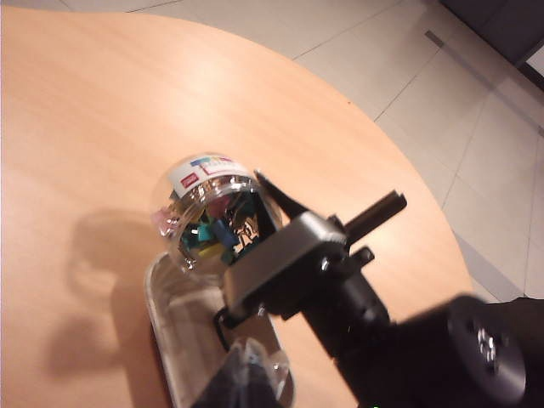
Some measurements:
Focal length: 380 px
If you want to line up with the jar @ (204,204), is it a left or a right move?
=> Left, judging by the image.
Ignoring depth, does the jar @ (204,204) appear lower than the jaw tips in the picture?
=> No.
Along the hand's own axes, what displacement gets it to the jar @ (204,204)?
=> In the end effector's own frame, reaching the jar @ (204,204) takes a move of 0.051 m left, 0.065 m down and 0.196 m forward.
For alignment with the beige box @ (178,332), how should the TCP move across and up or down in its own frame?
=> It's 0.094 m left and 0.219 m down in the gripper's frame.
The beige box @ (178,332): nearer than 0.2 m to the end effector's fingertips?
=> No
